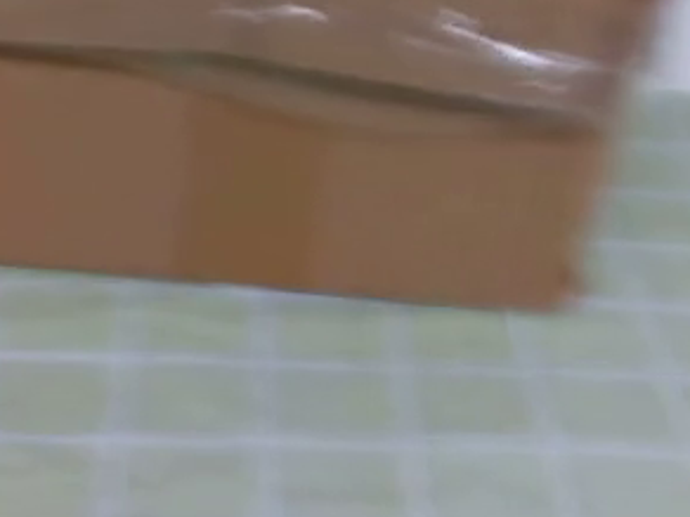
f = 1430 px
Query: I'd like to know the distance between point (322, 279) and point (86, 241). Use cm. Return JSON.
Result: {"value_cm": 9.0}
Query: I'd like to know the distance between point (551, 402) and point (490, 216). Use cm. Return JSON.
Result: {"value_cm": 7.0}
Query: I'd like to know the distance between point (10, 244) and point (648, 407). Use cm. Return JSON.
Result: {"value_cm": 24.1}
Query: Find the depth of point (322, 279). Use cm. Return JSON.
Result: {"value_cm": 54.4}
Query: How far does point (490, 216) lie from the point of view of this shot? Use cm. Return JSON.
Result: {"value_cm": 52.2}
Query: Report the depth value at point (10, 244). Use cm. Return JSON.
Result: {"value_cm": 53.6}
